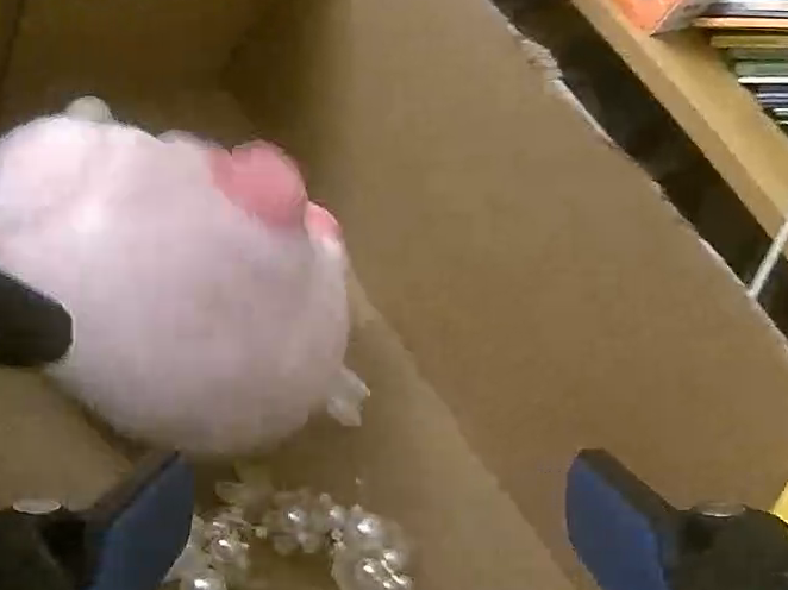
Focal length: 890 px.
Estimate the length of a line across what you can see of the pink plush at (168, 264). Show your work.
Real size ≈ 9.8 cm
Opposite edges: (58, 117), (294, 431)
Size in the image = √((294 − 58)² + (431 − 117)²) = 393 px
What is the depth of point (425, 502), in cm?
26.0
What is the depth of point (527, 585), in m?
0.259
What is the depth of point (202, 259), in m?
0.199
